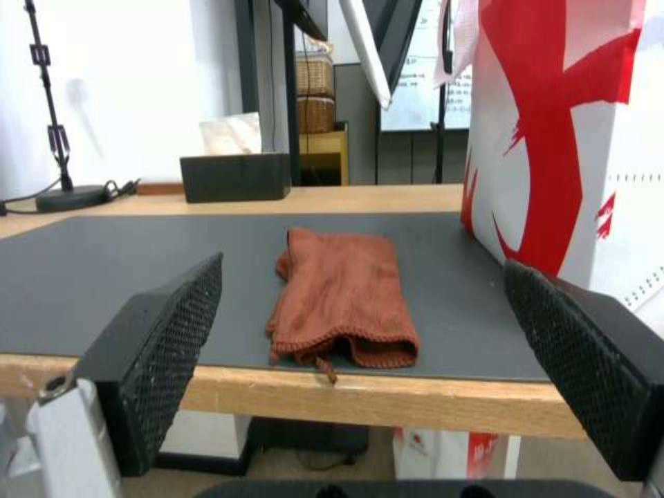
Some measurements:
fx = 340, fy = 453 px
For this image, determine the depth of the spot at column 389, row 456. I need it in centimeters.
Approx. 112.4 centimeters

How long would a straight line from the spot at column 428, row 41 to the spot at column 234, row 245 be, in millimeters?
Approx. 2062 millimeters

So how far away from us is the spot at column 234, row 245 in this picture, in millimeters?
Approx. 473 millimeters

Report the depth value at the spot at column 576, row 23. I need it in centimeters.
Approx. 23.5 centimeters

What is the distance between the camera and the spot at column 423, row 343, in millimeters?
Approx. 258 millimeters

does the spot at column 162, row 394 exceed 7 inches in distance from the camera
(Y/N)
N

